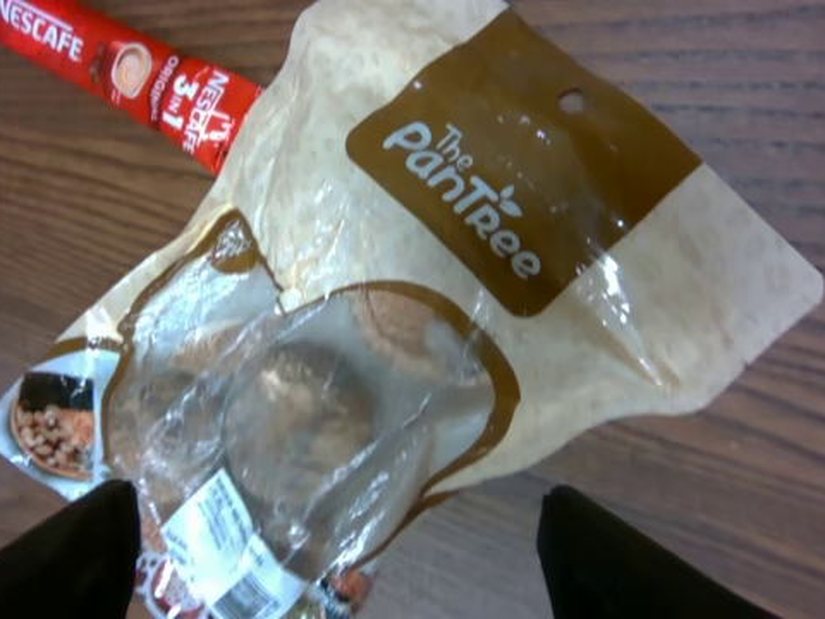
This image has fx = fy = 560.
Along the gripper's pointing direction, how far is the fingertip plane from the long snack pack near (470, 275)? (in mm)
59 mm
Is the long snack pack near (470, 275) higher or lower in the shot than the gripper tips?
higher
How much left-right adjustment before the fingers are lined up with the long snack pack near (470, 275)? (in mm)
right: 31 mm
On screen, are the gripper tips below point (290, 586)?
no
